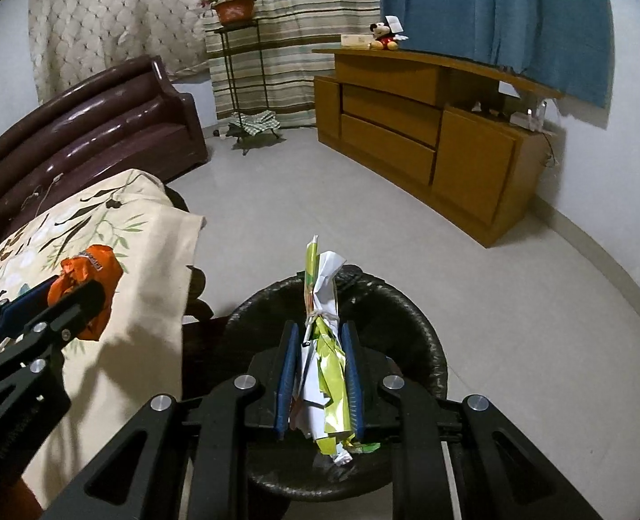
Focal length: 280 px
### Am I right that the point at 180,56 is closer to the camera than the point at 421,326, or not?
No

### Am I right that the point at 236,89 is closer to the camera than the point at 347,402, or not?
No

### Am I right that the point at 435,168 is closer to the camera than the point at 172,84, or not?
Yes

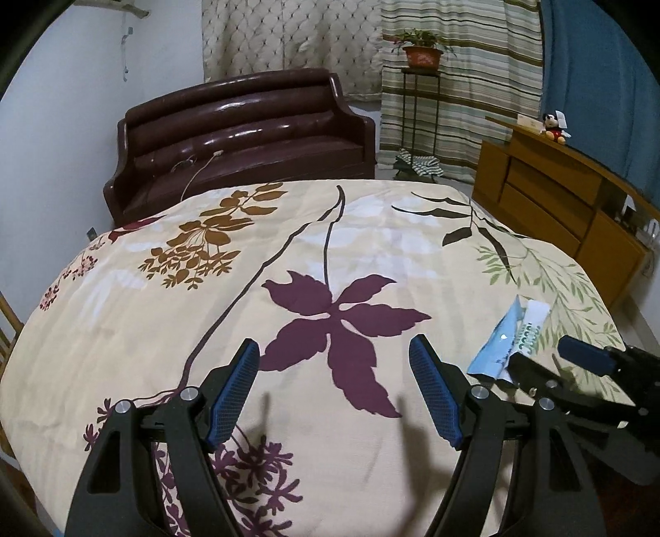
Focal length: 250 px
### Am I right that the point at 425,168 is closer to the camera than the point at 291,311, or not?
No

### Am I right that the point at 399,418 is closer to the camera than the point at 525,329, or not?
Yes

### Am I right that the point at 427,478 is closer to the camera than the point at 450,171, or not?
Yes

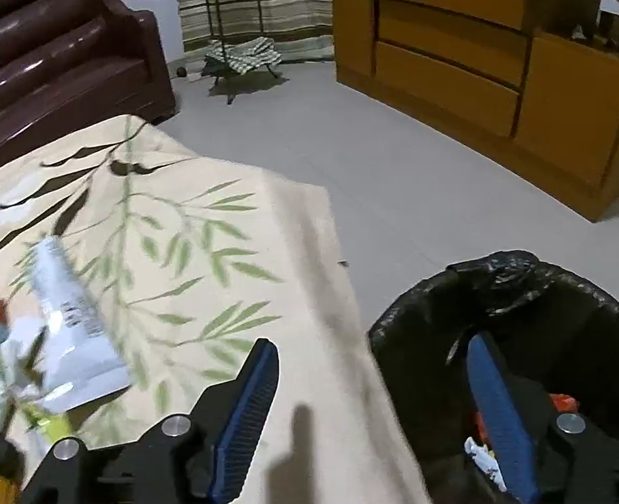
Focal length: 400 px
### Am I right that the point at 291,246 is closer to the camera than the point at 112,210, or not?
Yes

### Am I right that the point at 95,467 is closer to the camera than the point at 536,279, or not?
Yes

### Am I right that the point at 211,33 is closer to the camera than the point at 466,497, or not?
No

